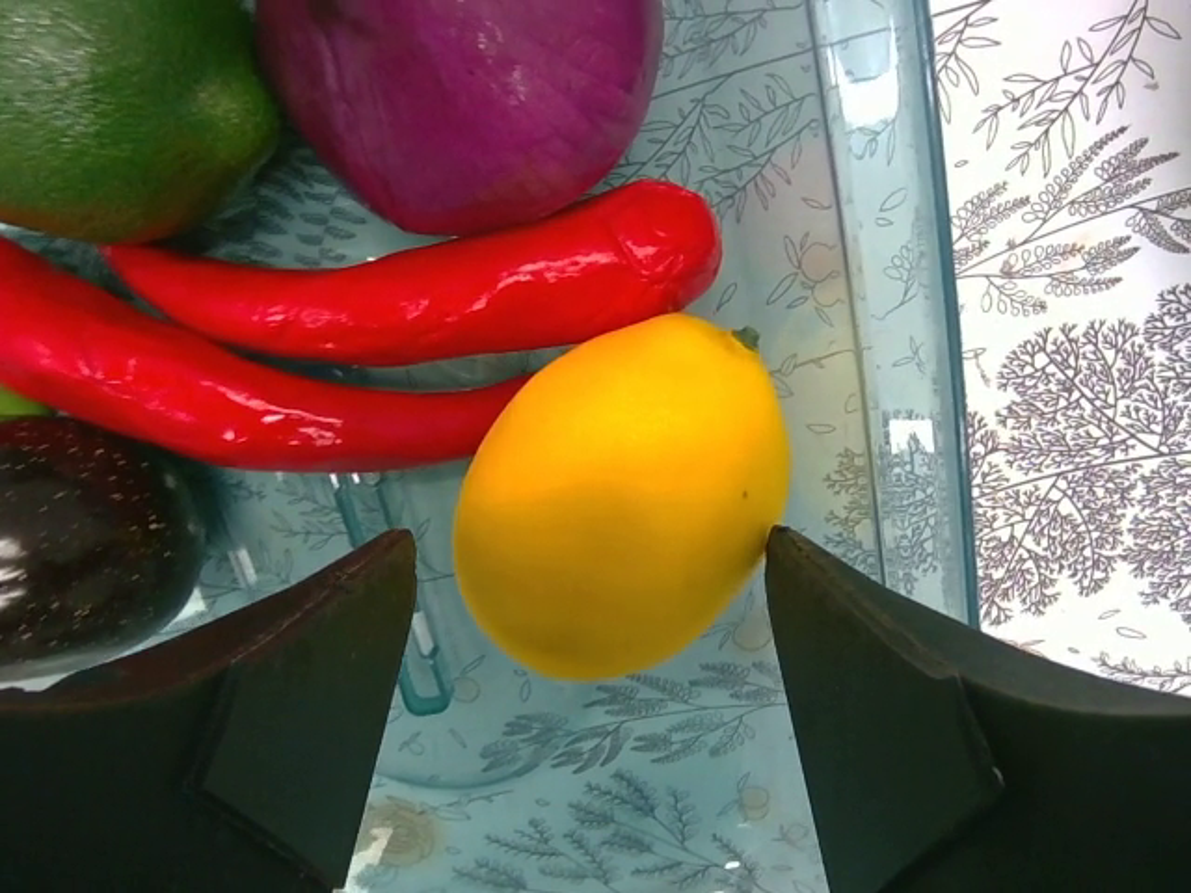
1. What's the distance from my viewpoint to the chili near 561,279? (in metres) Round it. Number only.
0.15
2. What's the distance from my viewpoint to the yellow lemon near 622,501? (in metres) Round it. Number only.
0.14
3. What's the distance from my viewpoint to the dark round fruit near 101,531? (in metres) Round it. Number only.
0.16
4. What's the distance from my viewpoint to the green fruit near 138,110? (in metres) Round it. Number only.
0.13
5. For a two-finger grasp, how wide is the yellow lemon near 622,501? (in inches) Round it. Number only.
3
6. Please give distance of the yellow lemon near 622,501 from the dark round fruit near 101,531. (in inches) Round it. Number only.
5
